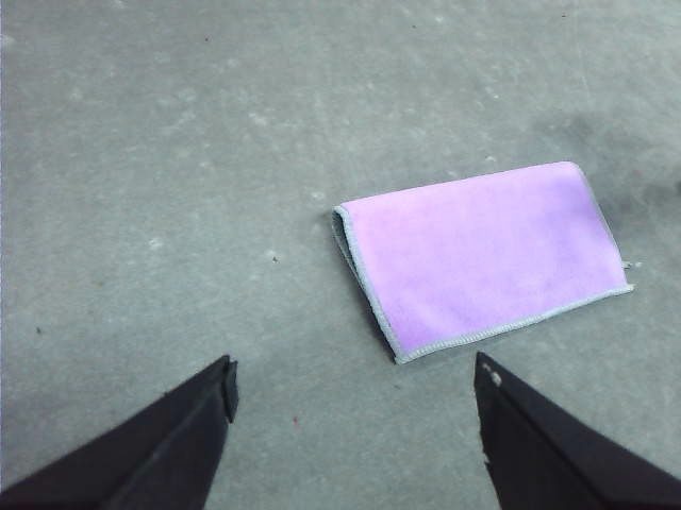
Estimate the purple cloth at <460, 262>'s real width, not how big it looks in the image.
12.9 centimetres

